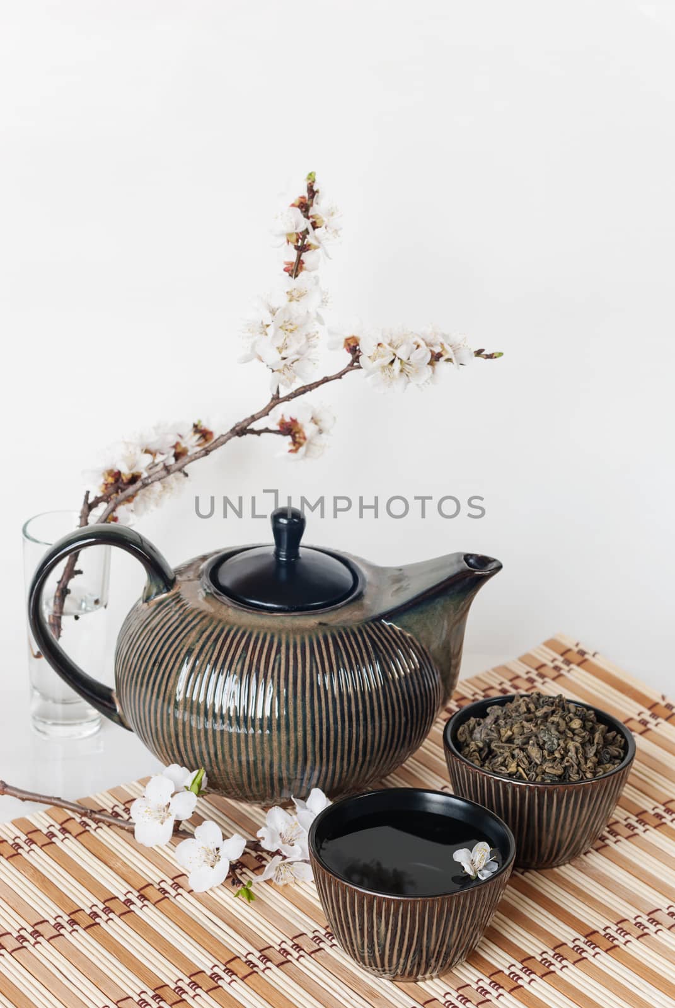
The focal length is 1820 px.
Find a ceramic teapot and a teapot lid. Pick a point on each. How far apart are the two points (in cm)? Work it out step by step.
Ceramic teapot: at (278, 658), depth ≈ 90.3 cm
Teapot lid: at (285, 572), depth ≈ 94.3 cm
Offset in the image plane ≈ 4.1 cm
Depth offset = 94.3 − 90.3 = 4.0 cm
Distance = √(offset in the image plane² + depth offset²) = √(4.1² + 4.0²) = 5.7 cm
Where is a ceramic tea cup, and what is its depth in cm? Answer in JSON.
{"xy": [406, 878], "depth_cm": 85.0}
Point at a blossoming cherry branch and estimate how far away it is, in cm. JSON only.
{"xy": [288, 373], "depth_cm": 98.3}
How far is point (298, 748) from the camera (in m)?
0.90
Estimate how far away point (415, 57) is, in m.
1.17
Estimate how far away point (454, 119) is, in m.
1.18
